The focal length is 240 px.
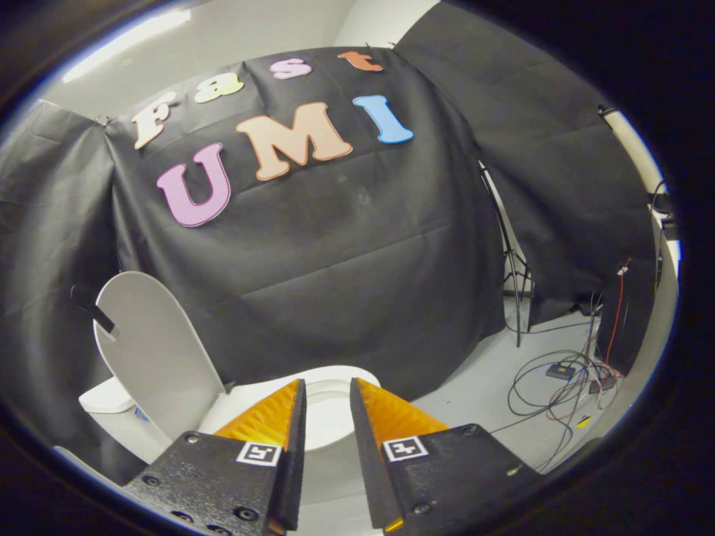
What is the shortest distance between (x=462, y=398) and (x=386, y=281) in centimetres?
51.4

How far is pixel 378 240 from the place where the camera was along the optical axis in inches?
28.57

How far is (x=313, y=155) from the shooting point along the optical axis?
709 mm

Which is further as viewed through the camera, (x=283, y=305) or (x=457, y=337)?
(x=457, y=337)

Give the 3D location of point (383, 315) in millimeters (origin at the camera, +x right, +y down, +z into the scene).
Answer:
(84, 166, 726)

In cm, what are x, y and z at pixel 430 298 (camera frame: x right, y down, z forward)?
(23.9, 11.4, 75.5)

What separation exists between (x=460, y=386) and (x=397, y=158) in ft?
3.028

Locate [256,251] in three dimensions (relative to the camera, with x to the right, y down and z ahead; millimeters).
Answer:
(-301, -57, 675)

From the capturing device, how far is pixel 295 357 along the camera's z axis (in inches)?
27.11

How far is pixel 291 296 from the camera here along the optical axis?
2.248 feet

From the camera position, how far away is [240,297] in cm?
66.2

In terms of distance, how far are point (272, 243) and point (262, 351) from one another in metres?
0.394

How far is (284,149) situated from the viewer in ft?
2.275

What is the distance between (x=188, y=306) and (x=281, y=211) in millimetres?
470

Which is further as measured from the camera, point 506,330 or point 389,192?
point 506,330

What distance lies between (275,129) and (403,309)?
33.19 inches

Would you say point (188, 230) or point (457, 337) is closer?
point (188, 230)

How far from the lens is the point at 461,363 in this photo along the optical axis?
2.610 feet

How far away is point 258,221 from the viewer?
680 millimetres

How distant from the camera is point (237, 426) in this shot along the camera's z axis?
0.246 feet

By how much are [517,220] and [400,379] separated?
0.845 metres
